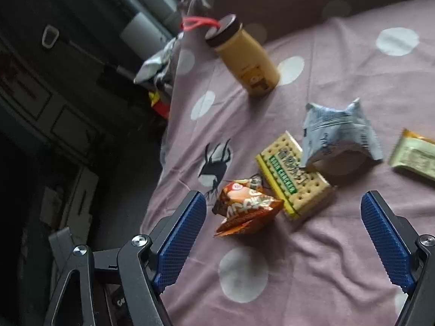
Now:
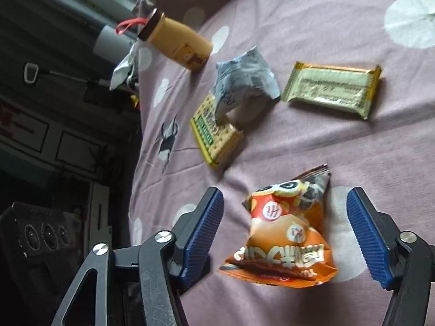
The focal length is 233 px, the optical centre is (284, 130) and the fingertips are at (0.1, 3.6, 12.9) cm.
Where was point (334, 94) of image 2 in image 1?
out of view
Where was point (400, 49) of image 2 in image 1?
out of view
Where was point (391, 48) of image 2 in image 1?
out of view
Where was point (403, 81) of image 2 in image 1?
out of view
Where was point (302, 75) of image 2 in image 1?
[413, 144]
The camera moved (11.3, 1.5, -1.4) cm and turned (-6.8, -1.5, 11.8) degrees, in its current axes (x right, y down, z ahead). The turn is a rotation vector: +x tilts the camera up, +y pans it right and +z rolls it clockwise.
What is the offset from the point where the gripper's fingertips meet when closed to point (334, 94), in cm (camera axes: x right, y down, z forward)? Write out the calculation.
In image 1: out of view, so can't triangulate
Depth by eye ≈ 18.5 cm
Right of the camera ≈ 4.1 cm
Down from the camera ≈ -3.0 cm
From the fingertips = (right, down, depth) - fingertips = (4.1, -3.0, 18.5) - (0.1, 3.6, 12.9) = (4.0, -6.6, 5.6) cm
Between the fingers? no
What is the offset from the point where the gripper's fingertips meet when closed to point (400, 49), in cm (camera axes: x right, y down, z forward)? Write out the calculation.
In image 1: out of view, so can't triangulate
Depth by eye ≈ 16.7 cm
Right of the camera ≈ 9.6 cm
Down from the camera ≈ -6.7 cm
From the fingertips = (right, down, depth) - fingertips = (9.6, -6.7, 16.7) - (0.1, 3.6, 12.9) = (9.5, -10.3, 3.8) cm
Between the fingers? no
